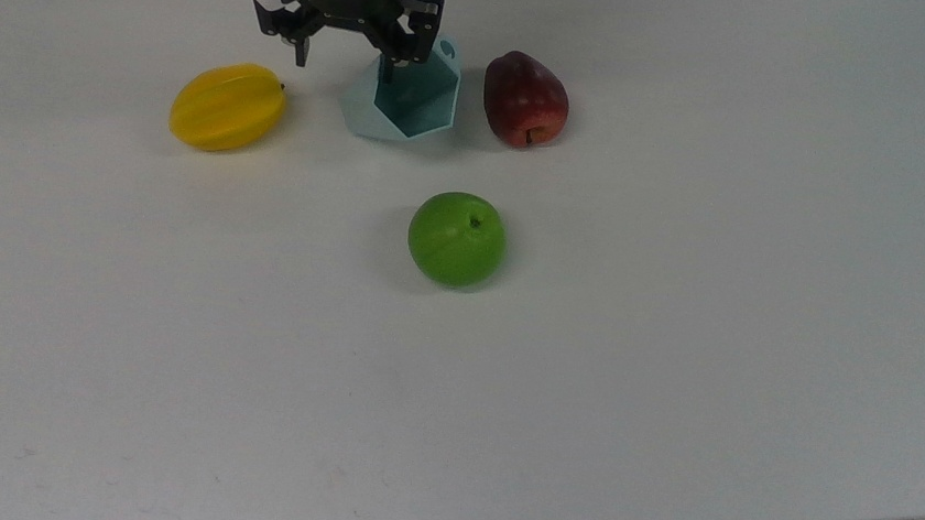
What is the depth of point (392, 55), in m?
0.77
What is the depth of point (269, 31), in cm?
76.8
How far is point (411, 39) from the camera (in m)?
0.78
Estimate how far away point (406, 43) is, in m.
0.78
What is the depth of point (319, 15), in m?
0.73
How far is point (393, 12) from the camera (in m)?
0.72
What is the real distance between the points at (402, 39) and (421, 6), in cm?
5.2
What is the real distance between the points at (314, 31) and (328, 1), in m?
0.08
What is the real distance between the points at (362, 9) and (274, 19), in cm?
10.0
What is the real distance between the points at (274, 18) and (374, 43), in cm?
7.9
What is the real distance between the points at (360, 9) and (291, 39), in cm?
11.1
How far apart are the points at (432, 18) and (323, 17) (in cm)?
8.1
